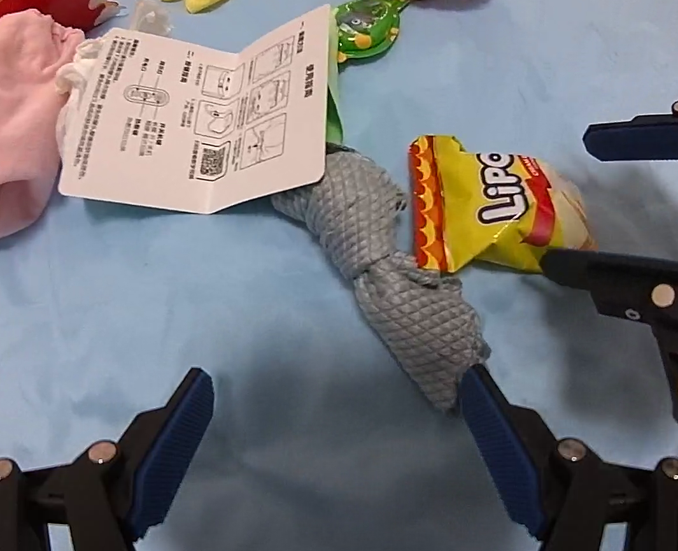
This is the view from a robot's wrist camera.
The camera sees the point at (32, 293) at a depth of 14.6 cm.
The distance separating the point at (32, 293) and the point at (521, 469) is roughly 20.5 cm.
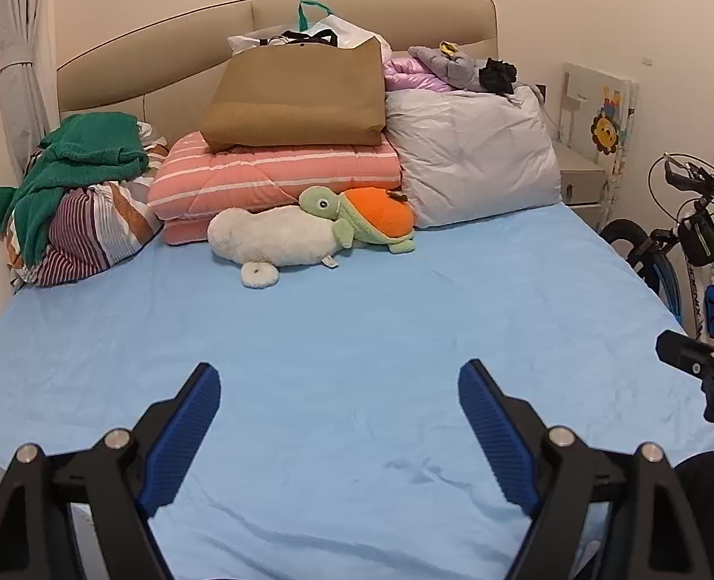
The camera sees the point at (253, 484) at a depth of 38.9 cm.
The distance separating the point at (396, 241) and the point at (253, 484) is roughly 54.2 cm.
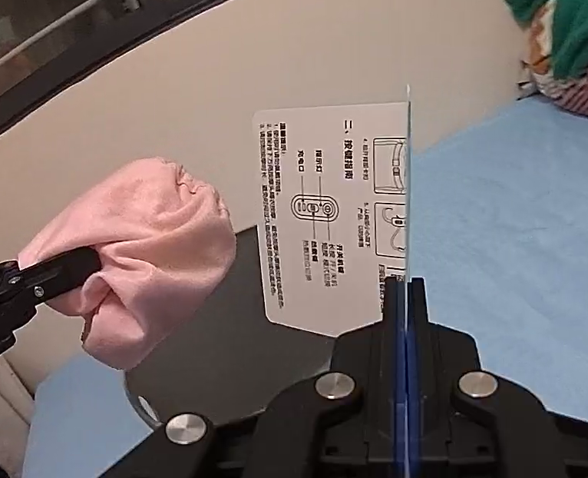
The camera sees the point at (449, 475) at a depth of 6.9 cm.
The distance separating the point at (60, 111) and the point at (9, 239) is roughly 30.6 cm.
